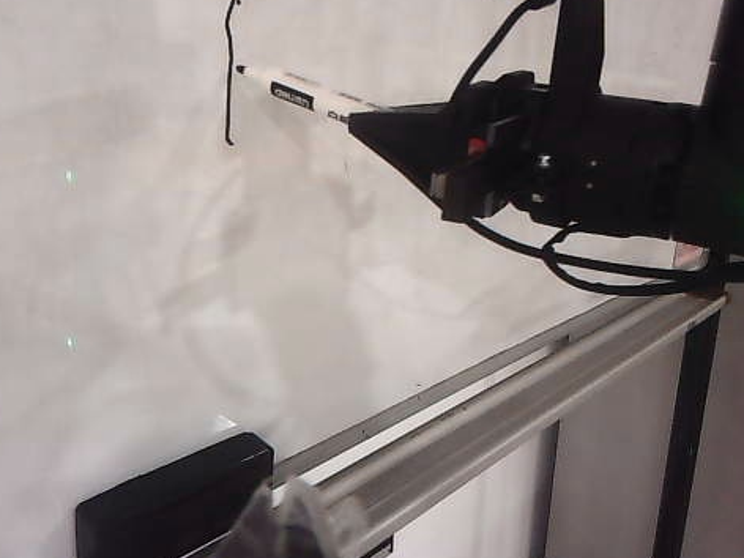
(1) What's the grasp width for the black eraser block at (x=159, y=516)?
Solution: Maybe 5.5 cm.
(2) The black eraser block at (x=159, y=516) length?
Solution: It's 12.7 cm long.
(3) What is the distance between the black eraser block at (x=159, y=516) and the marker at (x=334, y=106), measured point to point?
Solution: I get 25.8 cm.
